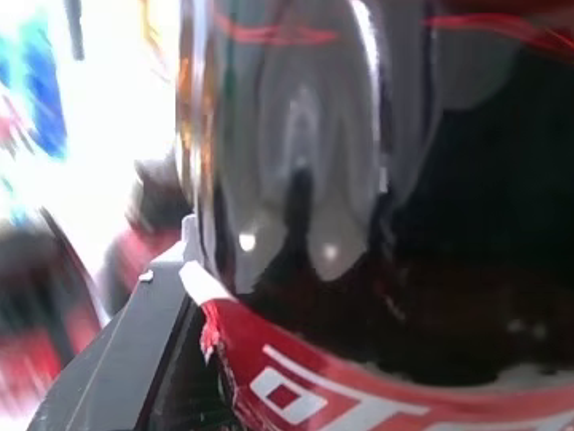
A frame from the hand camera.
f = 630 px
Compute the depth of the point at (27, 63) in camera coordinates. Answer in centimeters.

about 50.7cm

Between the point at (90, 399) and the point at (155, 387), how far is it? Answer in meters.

about 0.006m

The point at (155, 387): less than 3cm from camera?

no

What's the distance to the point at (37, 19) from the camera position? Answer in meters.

about 0.511m

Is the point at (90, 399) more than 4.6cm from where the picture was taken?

yes

